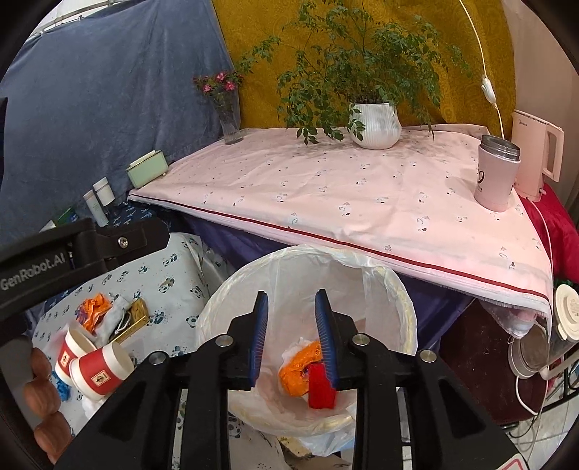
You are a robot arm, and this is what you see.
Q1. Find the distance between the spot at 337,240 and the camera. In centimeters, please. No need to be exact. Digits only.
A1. 30

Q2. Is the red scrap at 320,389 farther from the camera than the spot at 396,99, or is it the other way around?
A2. spot at 396,99

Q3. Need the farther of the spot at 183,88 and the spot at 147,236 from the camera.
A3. spot at 183,88

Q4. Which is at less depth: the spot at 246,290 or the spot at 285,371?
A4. spot at 246,290

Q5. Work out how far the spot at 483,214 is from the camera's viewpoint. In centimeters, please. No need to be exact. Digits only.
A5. 27

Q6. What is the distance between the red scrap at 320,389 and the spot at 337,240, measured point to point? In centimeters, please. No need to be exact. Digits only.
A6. 25

